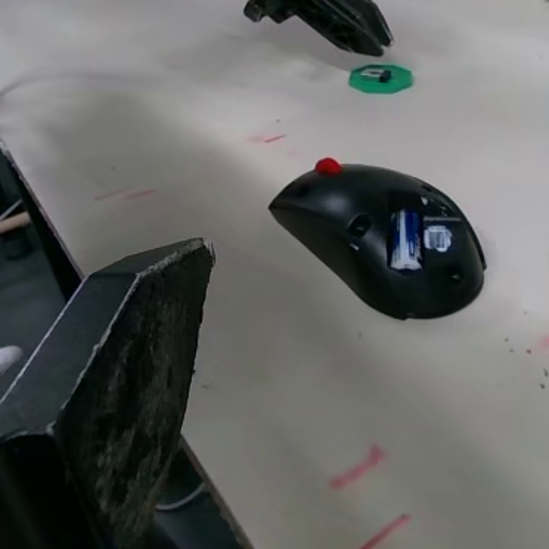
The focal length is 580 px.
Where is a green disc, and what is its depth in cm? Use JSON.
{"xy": [375, 77], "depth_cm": 41.7}
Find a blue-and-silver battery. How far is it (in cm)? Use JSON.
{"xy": [405, 223], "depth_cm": 23.9}
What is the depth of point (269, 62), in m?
0.47
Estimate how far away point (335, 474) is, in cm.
17.6
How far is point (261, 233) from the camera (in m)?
0.28
